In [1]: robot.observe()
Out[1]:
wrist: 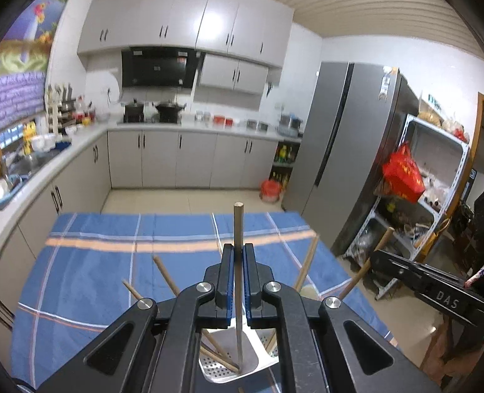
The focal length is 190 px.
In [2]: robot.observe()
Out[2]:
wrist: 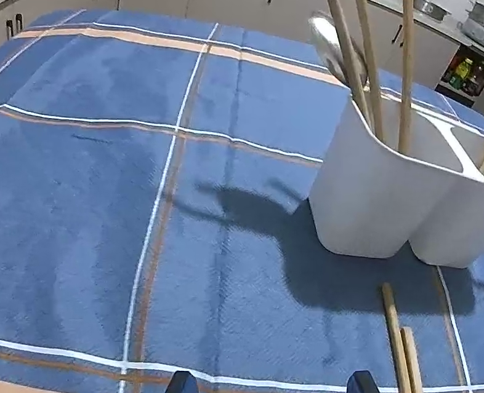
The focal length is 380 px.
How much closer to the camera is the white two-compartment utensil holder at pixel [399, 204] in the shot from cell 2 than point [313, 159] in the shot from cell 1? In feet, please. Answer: 5.0 feet
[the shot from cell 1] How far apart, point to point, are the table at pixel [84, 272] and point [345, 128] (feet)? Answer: 5.7 feet
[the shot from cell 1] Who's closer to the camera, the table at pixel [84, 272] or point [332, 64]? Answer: The table at pixel [84, 272]
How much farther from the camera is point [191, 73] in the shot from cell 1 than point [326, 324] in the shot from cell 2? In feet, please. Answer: 5.3 feet
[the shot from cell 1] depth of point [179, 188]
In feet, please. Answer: 7.1 feet
